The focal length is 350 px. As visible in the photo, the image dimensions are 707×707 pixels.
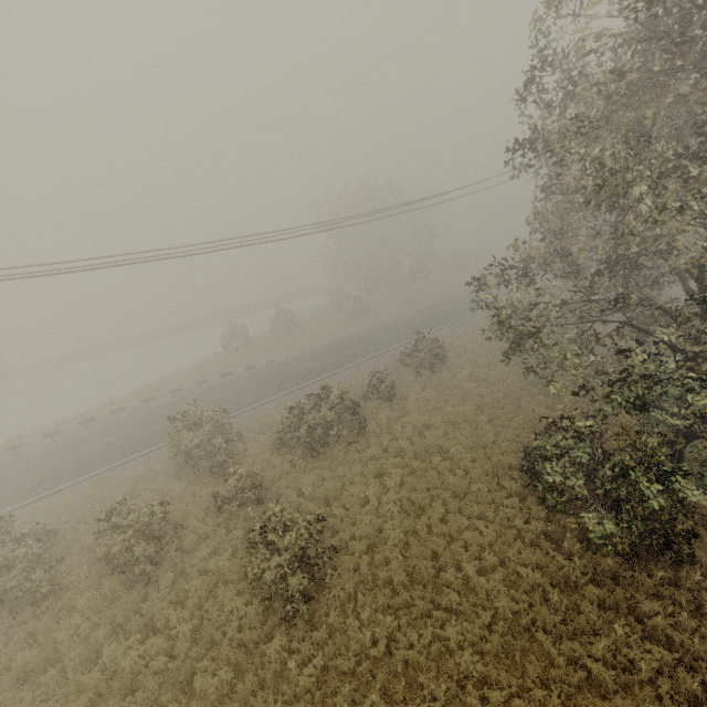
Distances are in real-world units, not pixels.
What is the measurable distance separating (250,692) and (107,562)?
7878 millimetres

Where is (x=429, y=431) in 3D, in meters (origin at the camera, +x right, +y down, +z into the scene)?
(3.68, 3.79, 17.19)

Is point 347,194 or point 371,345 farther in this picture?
point 347,194

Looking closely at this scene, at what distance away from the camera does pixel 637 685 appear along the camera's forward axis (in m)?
7.82

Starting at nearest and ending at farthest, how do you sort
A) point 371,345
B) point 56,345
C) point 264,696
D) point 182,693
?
1. point 264,696
2. point 182,693
3. point 371,345
4. point 56,345

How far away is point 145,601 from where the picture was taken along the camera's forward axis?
1200 cm

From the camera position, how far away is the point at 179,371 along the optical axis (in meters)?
33.8

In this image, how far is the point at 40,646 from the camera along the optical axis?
10891mm

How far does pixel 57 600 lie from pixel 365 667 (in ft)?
37.5

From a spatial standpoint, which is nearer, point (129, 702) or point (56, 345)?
point (129, 702)

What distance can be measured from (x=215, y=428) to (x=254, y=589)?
26.0ft

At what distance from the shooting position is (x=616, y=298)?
32.1 feet

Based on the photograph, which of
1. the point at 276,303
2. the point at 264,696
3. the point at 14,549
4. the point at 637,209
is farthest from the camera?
the point at 276,303

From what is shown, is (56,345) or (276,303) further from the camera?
(56,345)

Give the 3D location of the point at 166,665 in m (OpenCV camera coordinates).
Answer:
(-5.34, 8.90, 10.08)

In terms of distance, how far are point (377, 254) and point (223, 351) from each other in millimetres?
21333

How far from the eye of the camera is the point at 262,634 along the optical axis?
9914mm

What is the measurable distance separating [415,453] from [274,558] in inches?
335

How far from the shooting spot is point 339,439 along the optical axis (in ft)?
63.0

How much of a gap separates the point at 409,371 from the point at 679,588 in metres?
16.8

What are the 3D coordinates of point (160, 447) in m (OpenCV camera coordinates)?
(-11.62, 5.69, 21.31)
